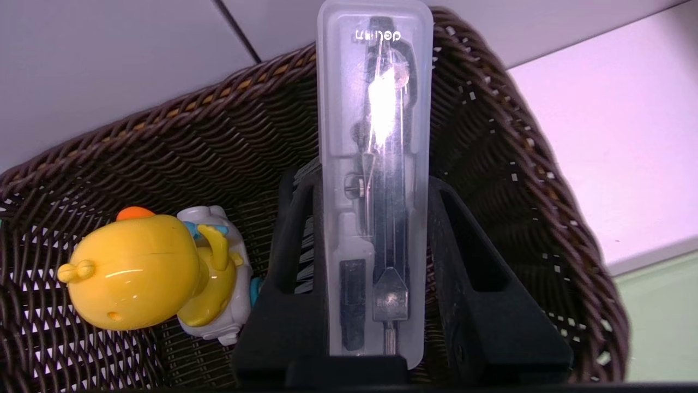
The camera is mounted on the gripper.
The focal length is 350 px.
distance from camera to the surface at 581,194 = 24.8 cm
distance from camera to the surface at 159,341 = 25.6 cm
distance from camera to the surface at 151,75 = 17.6 cm
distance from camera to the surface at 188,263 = 16.8 cm
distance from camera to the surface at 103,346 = 22.3 cm
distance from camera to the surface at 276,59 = 18.7 cm
